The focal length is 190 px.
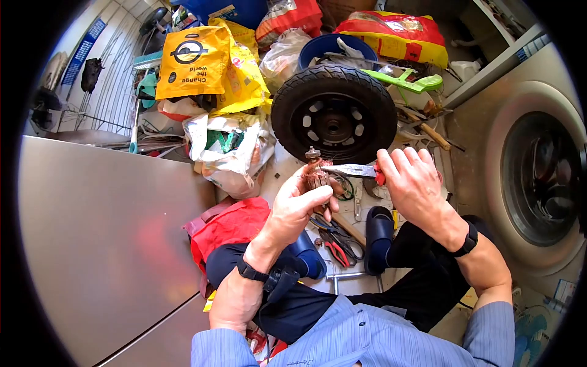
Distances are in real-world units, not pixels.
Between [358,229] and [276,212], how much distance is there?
0.56 meters

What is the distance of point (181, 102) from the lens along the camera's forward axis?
0.54m

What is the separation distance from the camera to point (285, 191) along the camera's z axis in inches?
10.72

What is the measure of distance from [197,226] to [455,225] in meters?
0.63

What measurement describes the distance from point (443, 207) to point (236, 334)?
15.84 inches

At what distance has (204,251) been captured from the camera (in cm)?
39.5

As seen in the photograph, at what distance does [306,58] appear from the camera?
0.54 metres

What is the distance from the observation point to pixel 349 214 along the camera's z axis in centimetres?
73.6

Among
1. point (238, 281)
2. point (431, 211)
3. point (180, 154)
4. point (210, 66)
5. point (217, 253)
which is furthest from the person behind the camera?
point (180, 154)

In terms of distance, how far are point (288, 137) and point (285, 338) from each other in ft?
1.93

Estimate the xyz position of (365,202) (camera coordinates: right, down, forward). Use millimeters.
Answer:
(240, 50, 729)

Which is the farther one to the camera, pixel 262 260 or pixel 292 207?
pixel 262 260

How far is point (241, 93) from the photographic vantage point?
0.63 m

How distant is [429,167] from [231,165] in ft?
1.75

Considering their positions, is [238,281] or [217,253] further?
[217,253]

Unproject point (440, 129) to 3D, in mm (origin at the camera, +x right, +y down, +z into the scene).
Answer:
(598, -269, 648)

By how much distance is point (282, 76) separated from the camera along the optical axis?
0.60 metres

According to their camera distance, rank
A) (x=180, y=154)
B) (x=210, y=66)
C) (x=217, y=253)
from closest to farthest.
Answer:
(x=217, y=253) < (x=210, y=66) < (x=180, y=154)

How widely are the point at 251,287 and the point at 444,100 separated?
960mm

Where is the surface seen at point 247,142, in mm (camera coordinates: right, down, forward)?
(-191, -156, 586)

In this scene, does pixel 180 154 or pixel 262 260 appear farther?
pixel 180 154

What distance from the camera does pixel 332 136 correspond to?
1.920 ft

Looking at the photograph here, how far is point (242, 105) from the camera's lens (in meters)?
0.60
